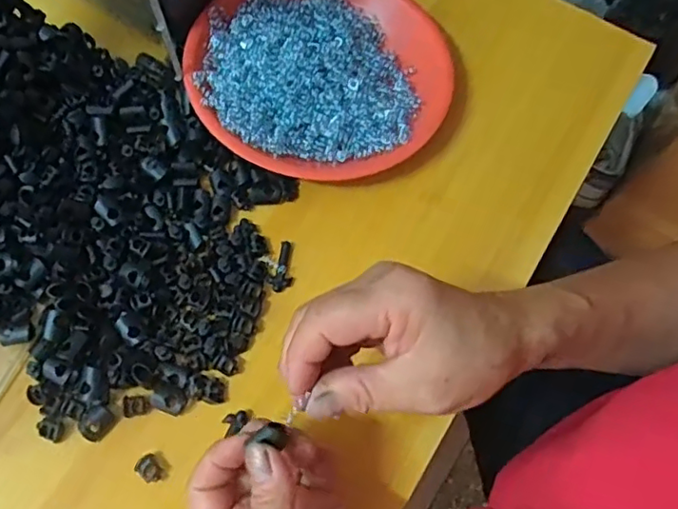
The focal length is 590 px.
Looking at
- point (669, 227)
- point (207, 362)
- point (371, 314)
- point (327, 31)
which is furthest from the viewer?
point (669, 227)

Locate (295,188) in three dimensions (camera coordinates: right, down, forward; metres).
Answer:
(-0.032, -0.047, 0.420)

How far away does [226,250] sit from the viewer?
1.271 ft

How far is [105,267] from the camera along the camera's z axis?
0.363 metres

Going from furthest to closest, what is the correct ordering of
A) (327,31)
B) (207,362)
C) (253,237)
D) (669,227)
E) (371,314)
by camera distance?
(669,227)
(327,31)
(253,237)
(207,362)
(371,314)

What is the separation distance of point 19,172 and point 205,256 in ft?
0.432

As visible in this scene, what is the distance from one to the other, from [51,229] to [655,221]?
0.888 meters

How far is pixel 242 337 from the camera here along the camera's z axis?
370 millimetres

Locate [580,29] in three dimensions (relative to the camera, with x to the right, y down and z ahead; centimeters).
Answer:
(20.1, -18.9, 52.2)

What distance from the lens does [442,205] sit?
46.7 centimetres

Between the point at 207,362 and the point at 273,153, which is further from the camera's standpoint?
the point at 273,153

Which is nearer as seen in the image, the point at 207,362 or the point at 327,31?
the point at 207,362

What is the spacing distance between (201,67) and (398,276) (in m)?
0.258

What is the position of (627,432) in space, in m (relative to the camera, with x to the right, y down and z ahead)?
(0.126, 0.079, 0.276)

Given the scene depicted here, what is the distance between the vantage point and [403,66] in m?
0.473

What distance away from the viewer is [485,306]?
0.273m

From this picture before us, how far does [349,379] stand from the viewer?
26.7 cm

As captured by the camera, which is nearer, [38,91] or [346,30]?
[38,91]

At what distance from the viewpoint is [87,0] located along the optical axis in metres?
0.448

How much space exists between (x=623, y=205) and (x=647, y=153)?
101 millimetres

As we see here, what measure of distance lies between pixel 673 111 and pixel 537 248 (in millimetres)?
871

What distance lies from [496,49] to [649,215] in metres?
0.573

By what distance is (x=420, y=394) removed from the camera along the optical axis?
259mm
